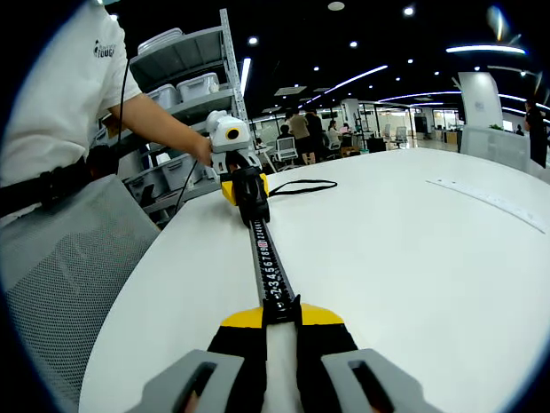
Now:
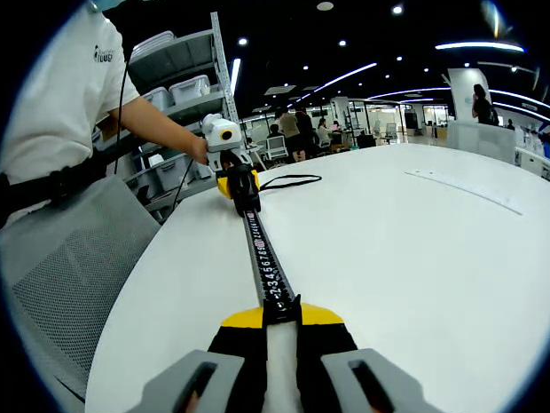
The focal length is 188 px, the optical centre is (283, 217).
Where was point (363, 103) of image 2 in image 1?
[373, 106]
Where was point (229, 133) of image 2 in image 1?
[235, 132]
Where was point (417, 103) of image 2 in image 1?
[427, 107]
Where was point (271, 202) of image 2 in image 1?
[280, 207]
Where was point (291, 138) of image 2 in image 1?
[301, 139]
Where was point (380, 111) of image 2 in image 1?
[390, 114]
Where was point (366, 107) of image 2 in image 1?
[376, 109]
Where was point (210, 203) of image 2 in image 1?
[216, 206]
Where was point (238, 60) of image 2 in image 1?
[248, 60]
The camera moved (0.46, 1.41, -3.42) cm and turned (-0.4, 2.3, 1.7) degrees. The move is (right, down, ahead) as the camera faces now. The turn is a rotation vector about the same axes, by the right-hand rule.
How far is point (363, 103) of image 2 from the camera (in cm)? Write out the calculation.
In image 1: (373, 106)
Lens distortion: too large to triangulate
Depth by eye ≈ 512.1 cm
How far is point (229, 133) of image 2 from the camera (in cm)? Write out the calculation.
In image 1: (235, 132)
Lens distortion: too large to triangulate
Depth by eye ≈ 36.1 cm
